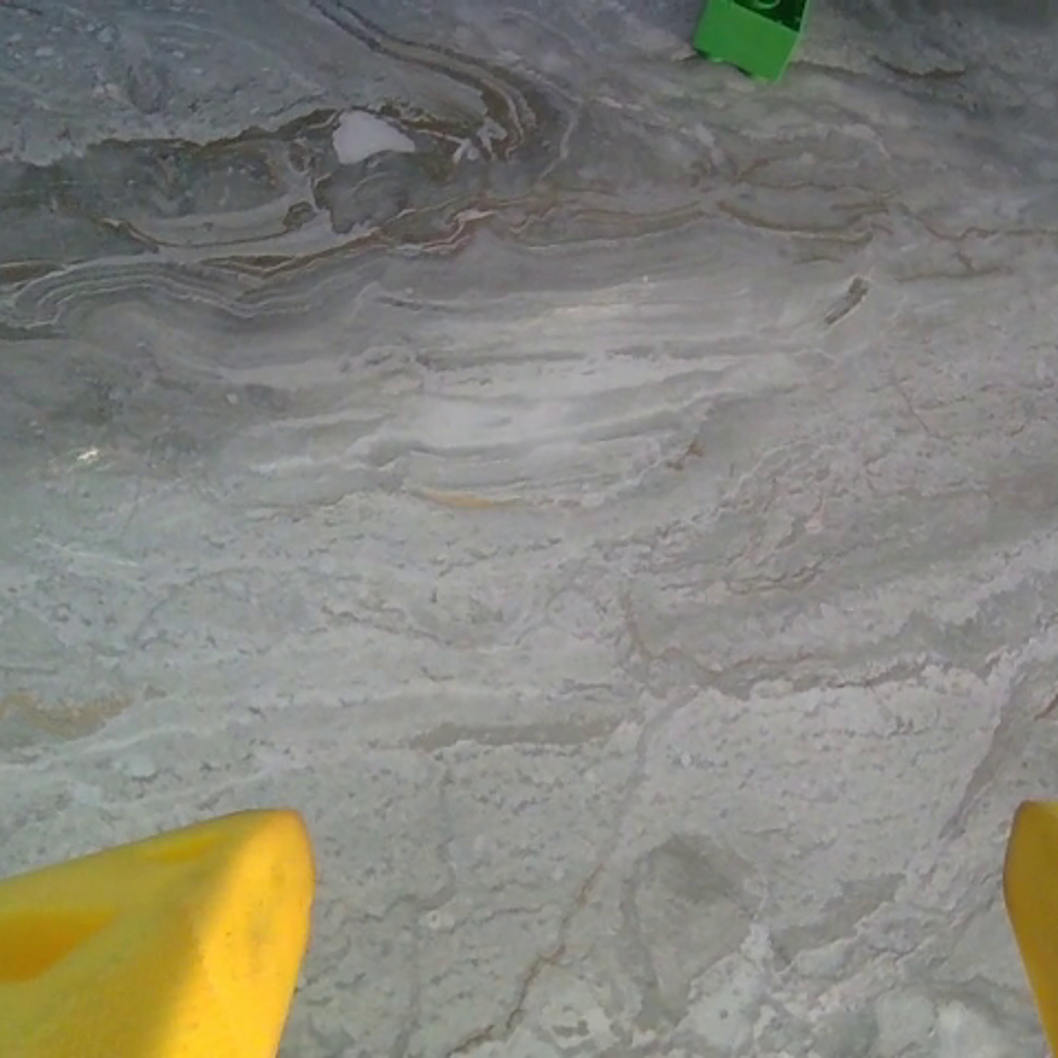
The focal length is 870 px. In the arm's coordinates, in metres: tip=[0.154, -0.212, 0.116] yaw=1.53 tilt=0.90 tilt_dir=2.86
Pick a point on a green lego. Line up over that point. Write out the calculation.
Green lego: at (752, 34)
Spot straight below the gripper: (514, 885)
Error right in the picture ~ 0.058 m
Error up in the picture ~ 0.256 m
Picture right, in the arm's axes = (cos(yaw), sin(yaw)) = (cos(1.53), sin(1.53)) = (0.041, 0.999)
Picture up, in the arm's axes = (-sin(yaw), cos(yaw)) = (-0.999, 0.041)
Move = error right * picture right + error up * picture up = 0.058 * (0.041, 0.999) + 0.256 * (-0.999, 0.041) = (-0.253, 0.068) m
Target = tip + move = (0.154, -0.212) + (-0.253, 0.068) = (-0.099, -0.144) m
Length of the move = sqrt((-0.253)**2 + 0.068**2) = 0.262 m
Already lined up (within 0.02 m)? 0.262 >= 0.02, so no
